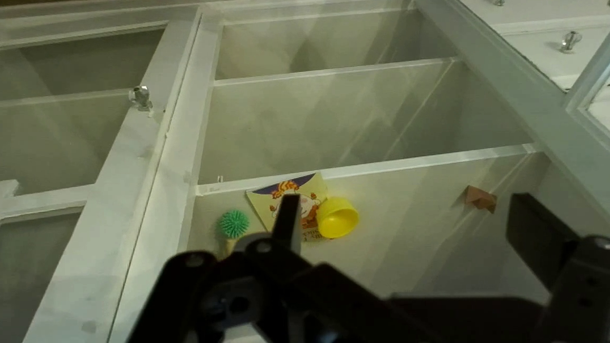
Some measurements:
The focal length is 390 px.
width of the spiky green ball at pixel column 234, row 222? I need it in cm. About 4.1cm.
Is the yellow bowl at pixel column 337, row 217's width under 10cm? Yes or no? Yes.
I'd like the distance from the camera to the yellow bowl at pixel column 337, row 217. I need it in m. About 0.536m.
